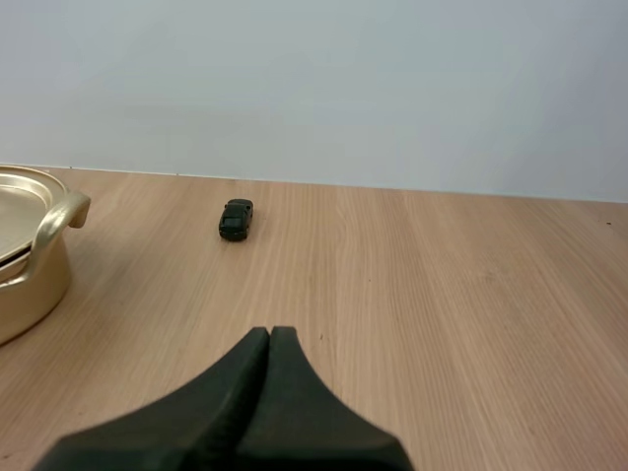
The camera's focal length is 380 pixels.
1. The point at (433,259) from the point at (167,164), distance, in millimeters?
341 mm
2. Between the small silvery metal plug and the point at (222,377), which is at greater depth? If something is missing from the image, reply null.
null
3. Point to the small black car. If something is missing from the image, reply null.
(236,219)
